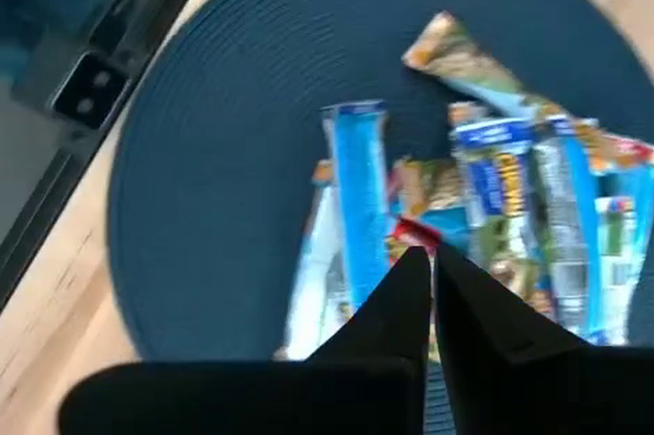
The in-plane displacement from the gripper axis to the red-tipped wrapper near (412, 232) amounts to 0.01 metres to the right and 0.07 metres down.
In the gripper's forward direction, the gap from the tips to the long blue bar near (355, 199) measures 0.15 metres.
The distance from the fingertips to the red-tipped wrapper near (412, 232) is 0.16 metres.
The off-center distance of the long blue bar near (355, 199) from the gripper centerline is 0.03 metres to the left.
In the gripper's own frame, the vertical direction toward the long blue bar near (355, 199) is down.
